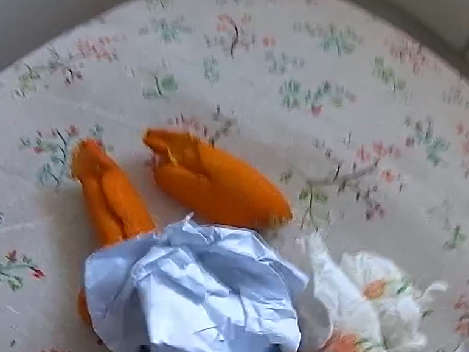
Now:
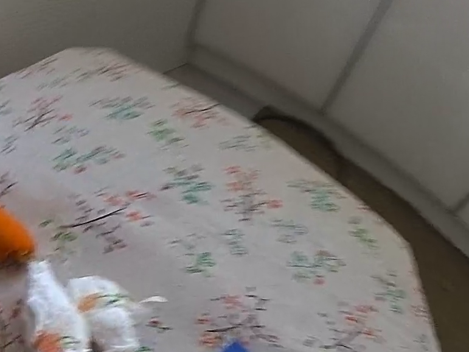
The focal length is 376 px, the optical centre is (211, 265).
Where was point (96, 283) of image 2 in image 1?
[377, 264]
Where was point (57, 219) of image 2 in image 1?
[299, 173]
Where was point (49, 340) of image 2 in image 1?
[344, 343]
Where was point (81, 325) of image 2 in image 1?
[376, 322]
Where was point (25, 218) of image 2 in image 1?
[264, 170]
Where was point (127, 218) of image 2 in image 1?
[382, 178]
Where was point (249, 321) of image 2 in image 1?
out of view
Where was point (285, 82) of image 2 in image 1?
[424, 17]
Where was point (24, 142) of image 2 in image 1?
[229, 68]
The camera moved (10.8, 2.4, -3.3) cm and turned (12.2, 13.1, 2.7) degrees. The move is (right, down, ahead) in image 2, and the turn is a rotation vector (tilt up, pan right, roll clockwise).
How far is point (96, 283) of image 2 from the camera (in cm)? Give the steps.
In image 1: (377, 264)
Lens distortion: too large to triangulate
Depth by eye ≈ 21.1 cm
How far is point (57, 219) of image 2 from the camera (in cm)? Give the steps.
In image 1: (299, 173)
Lens distortion: too large to triangulate
Depth by eye ≈ 24.3 cm
